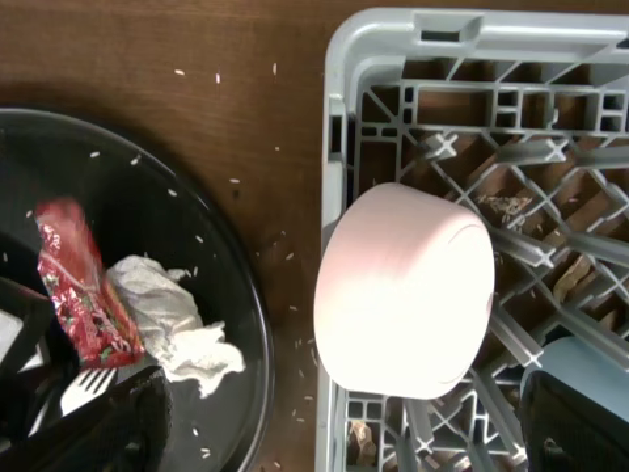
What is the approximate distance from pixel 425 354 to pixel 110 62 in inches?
11.40

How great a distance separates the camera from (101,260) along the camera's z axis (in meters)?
0.33

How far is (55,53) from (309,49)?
0.602 feet

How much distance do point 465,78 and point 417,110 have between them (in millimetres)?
41

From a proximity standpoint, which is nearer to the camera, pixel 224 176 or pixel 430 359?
pixel 430 359

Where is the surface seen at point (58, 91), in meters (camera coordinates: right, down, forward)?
(-0.185, -0.105, 0.317)

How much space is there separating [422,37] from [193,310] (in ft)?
0.77

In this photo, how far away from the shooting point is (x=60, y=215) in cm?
30.6

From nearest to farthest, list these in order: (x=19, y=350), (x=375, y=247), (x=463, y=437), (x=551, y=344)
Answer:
(x=375, y=247)
(x=19, y=350)
(x=551, y=344)
(x=463, y=437)

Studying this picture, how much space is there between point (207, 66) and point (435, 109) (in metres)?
0.16

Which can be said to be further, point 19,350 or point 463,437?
point 463,437

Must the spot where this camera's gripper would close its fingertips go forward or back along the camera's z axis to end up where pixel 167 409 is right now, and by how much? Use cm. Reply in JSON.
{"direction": "back", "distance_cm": 1.8}

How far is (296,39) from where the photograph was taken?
0.29 metres

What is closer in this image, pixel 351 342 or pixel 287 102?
pixel 351 342

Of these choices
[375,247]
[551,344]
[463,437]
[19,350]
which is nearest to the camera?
[375,247]

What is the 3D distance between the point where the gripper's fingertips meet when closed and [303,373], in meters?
0.24

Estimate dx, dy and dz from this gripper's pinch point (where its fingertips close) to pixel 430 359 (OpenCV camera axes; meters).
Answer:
(0.049, 0.023, 0.101)

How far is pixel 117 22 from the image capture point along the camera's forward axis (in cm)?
30.6

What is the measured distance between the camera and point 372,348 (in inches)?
7.62

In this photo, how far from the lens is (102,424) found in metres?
0.07

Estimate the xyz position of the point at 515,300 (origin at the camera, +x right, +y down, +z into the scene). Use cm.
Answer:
(14.6, 4.7, 29.9)

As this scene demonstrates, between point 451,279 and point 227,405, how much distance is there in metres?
0.22

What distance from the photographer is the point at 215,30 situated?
0.30 metres

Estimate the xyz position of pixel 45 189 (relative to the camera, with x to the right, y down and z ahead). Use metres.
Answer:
(-0.198, -0.034, 0.325)

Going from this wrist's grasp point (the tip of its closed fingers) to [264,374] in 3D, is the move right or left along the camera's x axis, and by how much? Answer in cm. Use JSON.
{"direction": "left", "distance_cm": 4.2}

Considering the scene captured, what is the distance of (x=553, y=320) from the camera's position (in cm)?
28.3

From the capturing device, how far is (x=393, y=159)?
290mm
